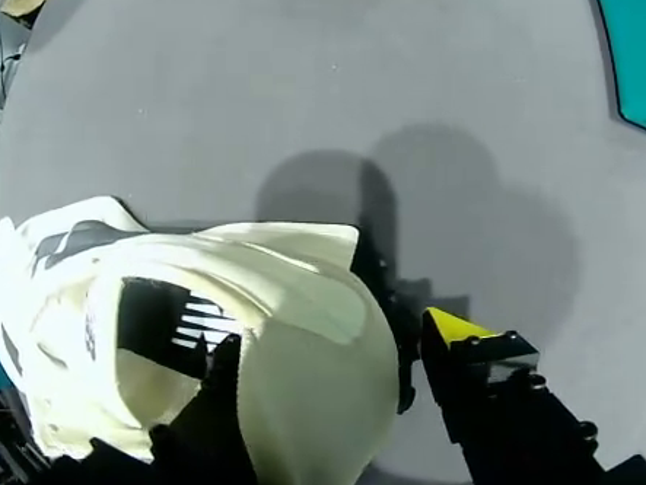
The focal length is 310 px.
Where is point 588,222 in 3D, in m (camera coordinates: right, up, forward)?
(0.155, 0.006, 0.133)

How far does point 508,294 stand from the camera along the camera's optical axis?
14.4cm

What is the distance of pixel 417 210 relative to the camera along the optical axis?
0.483ft

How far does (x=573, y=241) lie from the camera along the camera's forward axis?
136mm

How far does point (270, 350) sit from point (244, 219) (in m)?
0.102

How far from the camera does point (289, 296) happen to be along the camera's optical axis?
0.081 m

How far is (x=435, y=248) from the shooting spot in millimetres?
148

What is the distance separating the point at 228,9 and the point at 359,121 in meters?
0.120

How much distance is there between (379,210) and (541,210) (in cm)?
9.1

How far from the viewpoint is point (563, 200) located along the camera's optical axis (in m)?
0.135

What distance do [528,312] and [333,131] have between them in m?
0.147

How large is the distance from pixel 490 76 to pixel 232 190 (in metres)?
0.156

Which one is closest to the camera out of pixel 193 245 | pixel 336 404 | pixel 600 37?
pixel 336 404

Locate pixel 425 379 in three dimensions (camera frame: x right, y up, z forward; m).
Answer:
(0.053, -0.078, 0.155)

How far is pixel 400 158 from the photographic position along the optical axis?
5.75 inches

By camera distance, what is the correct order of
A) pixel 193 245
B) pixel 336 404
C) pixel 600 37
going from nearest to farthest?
pixel 336 404 < pixel 193 245 < pixel 600 37

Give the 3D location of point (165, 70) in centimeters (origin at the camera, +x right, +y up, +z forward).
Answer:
(-10.7, 10.4, 15.9)

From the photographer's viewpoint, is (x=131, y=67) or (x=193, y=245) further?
(x=131, y=67)

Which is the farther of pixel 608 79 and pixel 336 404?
pixel 608 79

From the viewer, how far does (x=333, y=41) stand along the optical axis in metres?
0.145

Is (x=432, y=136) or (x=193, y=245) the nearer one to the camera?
(x=193, y=245)

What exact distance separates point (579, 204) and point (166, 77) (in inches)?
10.48

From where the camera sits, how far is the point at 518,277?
14.3 centimetres
